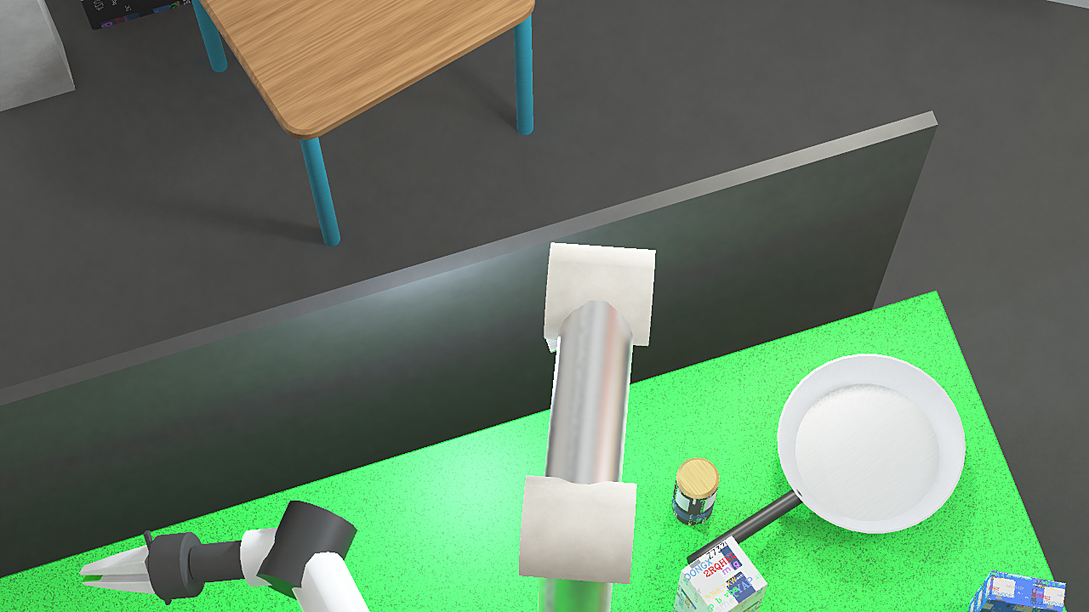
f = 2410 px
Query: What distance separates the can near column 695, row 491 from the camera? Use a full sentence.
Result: Along the camera's viewing axis, the can near column 695, row 491 is 2.96m out.
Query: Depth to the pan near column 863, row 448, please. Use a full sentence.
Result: Looking through the camera, the pan near column 863, row 448 is about 3.11m away.
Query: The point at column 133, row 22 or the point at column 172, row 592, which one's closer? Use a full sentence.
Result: Of the point at column 133, row 22 and the point at column 172, row 592, the one nearer the lens is the point at column 172, row 592.
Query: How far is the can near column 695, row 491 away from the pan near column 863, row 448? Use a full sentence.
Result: The vector from the can near column 695, row 491 to the pan near column 863, row 448 has a length of 0.28m.
